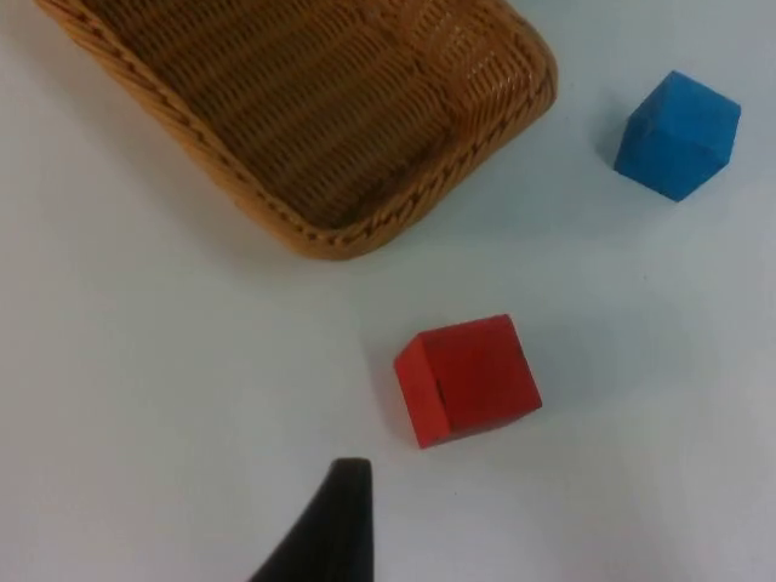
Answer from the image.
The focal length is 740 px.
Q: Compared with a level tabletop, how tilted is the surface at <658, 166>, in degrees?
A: Roughly 89°.
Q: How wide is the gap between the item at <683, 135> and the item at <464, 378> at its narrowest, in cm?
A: Roughly 16.4 centimeters.
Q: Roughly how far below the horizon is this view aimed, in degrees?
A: Roughly 63°.
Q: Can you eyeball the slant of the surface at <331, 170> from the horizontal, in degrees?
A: Roughly 2°.
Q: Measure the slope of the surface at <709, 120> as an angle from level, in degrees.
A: Roughly 1°.
